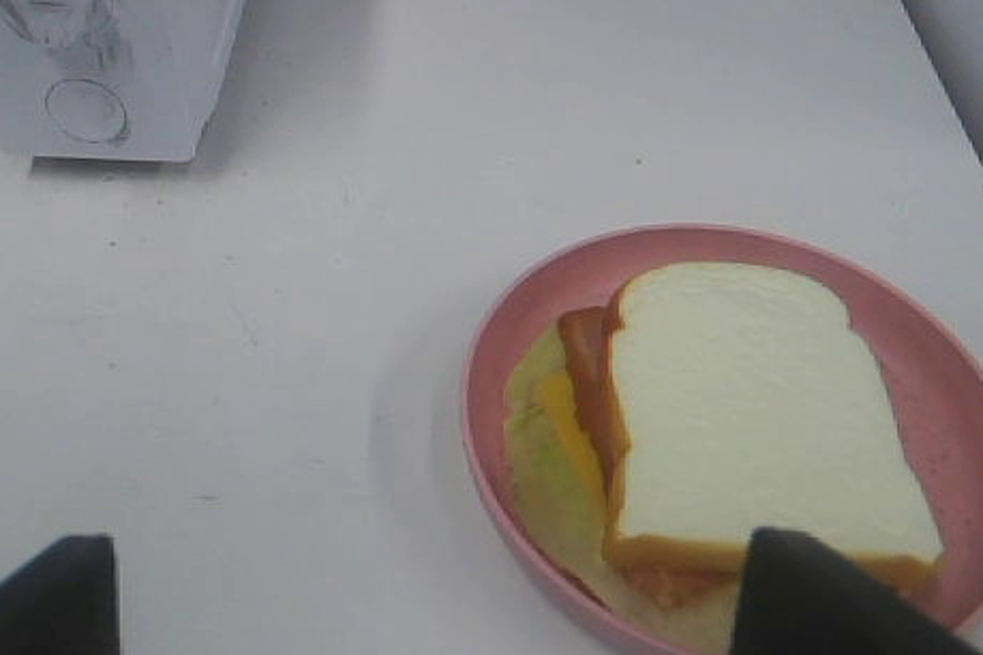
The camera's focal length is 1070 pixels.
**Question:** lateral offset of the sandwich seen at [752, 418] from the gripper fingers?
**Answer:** To be in line with the sandwich seen at [752, 418], the fingertips should slide 12.1cm right.

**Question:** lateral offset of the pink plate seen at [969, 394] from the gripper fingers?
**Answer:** To be in line with the pink plate seen at [969, 394], the fingertips should slide 21.8cm right.

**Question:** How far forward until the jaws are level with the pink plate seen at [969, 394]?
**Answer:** The remaining forward travel before the fingers are even with the pink plate seen at [969, 394] is 27.9cm.

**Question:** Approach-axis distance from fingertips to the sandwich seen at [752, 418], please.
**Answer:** For the fingertips to be even with the sandwich seen at [752, 418], the arm must advance 24.3cm.

